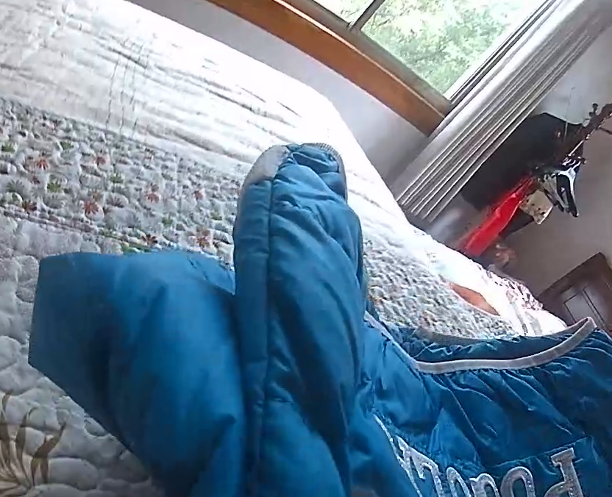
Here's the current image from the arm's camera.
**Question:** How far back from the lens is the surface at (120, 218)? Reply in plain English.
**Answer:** It's 338 millimeters away.

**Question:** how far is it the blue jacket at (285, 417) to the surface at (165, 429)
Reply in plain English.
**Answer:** My estimate is 24 millimeters.

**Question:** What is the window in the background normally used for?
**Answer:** It lets daylight into the room and lets people see outside.

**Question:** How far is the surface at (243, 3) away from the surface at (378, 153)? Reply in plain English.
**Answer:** About 981 millimeters.

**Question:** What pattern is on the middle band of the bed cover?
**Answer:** Small red and green floral or leaf shapes

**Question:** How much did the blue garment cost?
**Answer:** I can't tell its price from the photo.

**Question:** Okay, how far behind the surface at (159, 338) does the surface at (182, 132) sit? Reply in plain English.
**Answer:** The surface at (182, 132) sits 425 millimeters further back.

